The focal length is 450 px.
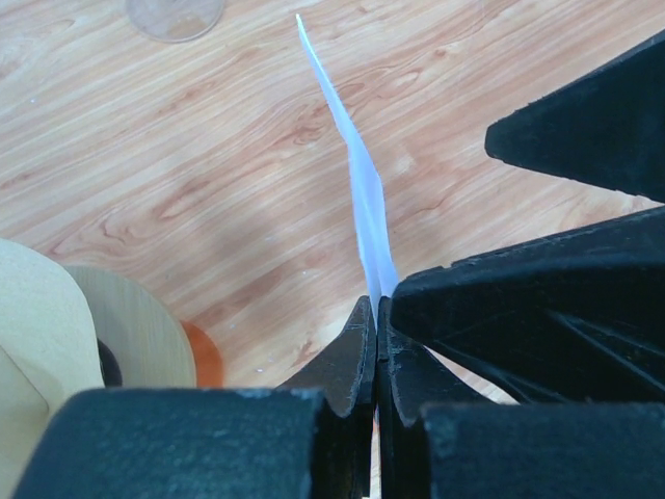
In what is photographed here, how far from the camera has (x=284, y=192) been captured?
14.98 inches

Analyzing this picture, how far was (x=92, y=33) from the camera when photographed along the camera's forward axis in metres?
0.412

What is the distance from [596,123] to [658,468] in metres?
0.137

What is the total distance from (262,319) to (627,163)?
0.917ft

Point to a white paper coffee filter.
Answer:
(364,198)

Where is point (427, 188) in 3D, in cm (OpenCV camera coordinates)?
(8.2, -5.2, 38.0)

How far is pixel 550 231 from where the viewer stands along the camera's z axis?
14.59 inches

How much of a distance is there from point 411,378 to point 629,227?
0.144ft

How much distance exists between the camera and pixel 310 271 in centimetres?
36.6

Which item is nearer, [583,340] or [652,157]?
[583,340]

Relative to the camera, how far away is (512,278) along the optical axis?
7.4 cm

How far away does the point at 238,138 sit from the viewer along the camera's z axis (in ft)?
1.283

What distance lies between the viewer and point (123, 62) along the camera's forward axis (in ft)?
1.333

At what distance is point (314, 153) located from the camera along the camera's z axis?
388mm

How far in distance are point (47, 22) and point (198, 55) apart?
13.2 centimetres

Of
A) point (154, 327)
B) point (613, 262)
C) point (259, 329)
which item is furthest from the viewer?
point (259, 329)

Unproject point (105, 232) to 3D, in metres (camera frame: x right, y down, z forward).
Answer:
(-0.178, -0.014, 0.375)
